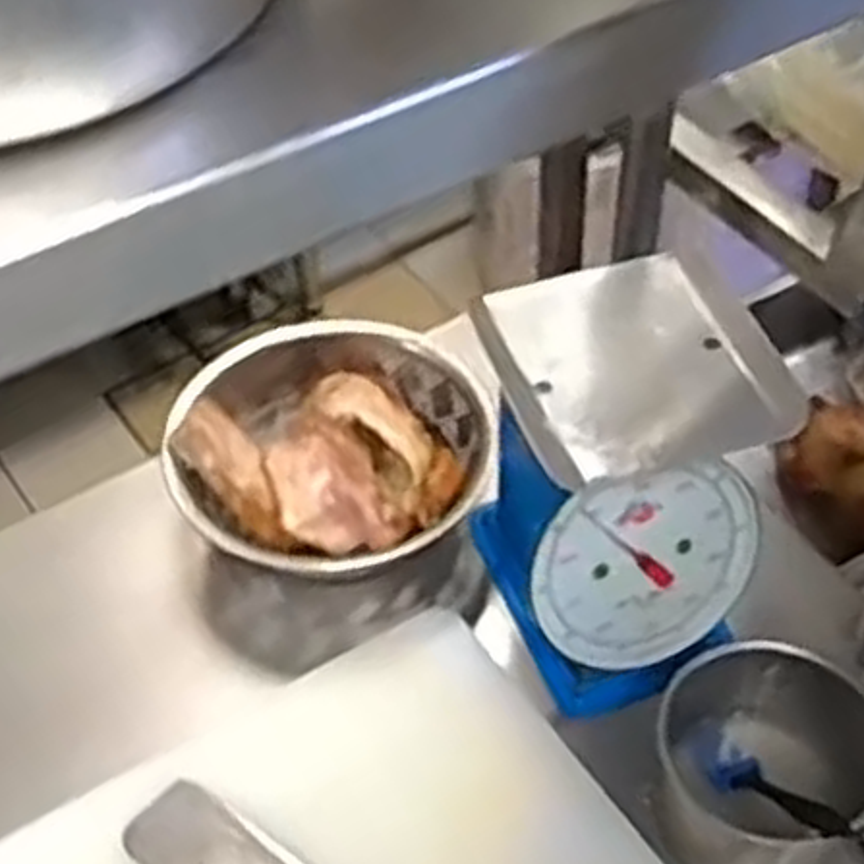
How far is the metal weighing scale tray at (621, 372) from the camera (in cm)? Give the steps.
Edges: (506, 398), (768, 335)
True span ≈ 16.4 cm
Span in the image = √((768 - 506)² + (398 - 335)²) = 269 px
Focal length ≈ 1340 px
Distance = focal length × true span / span in the image = 1340 × 16.4 / 269 = 81.7 cm
